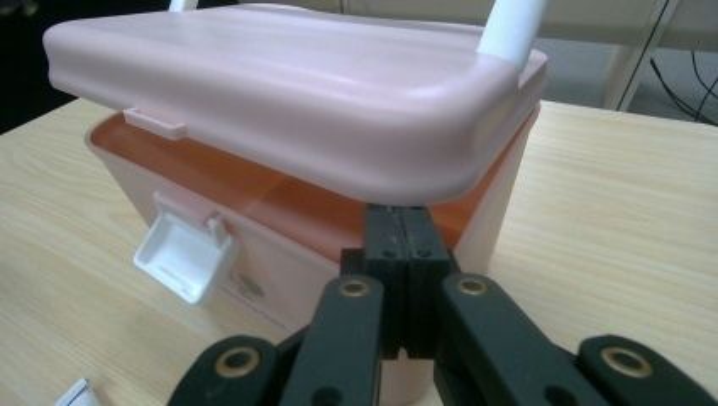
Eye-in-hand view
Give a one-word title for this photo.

Opening

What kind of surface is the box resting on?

A light wood-grain tabletop

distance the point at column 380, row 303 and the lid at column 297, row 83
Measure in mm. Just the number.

60

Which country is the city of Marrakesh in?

Morocco

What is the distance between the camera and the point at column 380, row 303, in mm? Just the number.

67

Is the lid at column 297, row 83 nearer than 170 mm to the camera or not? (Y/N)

Y

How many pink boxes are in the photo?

One

